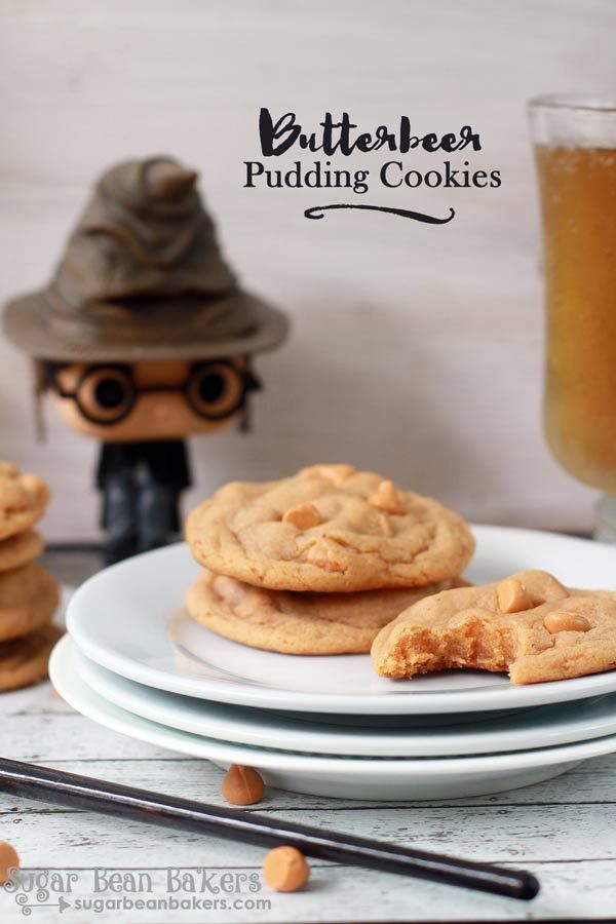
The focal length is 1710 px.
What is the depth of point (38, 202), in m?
0.62
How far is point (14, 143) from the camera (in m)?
0.61
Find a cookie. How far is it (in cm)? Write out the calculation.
Position in the image: (328, 533)
Endpoints: (186, 529), (473, 541)
Apparent size = √((473 − 186)² + (541 − 529)²) = 287 px
True size ≈ 7.4 cm
Depth = focal length × true size / apparent size = 1710 × 7.4 / 287 = 44.1 cm
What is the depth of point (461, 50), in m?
0.60
